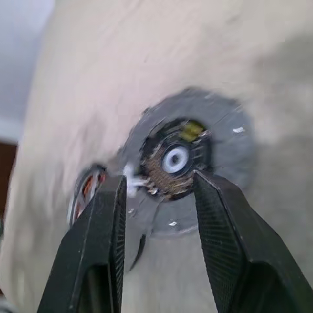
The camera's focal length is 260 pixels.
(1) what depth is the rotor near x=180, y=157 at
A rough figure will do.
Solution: about 15 centimetres
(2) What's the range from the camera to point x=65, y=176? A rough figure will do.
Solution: about 35 centimetres
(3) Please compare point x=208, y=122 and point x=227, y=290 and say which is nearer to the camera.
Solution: point x=227, y=290
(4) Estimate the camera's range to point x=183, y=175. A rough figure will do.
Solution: about 14 centimetres
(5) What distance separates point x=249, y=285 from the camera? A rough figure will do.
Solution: about 6 centimetres
